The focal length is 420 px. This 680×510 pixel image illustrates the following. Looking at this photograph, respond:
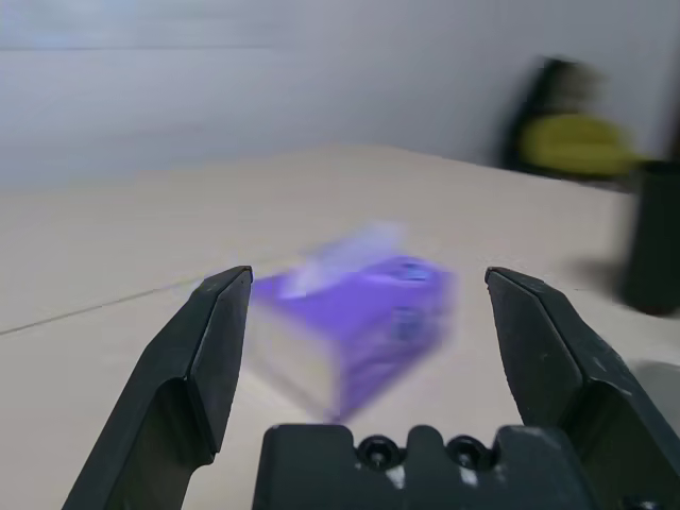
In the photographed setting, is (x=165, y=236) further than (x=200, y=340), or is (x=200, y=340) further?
(x=165, y=236)

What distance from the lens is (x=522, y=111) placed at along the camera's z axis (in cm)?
200.9

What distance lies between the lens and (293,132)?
4.514 feet

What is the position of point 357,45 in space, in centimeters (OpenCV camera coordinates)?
(5.6, -70.3, 141.9)

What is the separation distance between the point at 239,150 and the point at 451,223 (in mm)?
901

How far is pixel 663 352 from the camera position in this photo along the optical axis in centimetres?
29.6

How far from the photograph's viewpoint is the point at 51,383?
0.28 m

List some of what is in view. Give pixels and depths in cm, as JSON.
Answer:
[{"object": "purple tissue box", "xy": [360, 319], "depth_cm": 24.0}]

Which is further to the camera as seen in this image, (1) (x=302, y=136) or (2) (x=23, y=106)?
(1) (x=302, y=136)

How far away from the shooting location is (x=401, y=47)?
1.53 metres

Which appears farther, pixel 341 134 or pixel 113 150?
pixel 341 134

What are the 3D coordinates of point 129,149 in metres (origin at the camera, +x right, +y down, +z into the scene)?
(-0.558, -0.268, 1.090)

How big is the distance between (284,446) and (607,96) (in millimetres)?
2302

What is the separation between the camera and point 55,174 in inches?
39.73

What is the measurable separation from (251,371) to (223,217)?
367 millimetres

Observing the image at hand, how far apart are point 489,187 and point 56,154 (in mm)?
991

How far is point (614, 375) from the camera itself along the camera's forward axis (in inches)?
3.03

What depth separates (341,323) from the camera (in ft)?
0.77
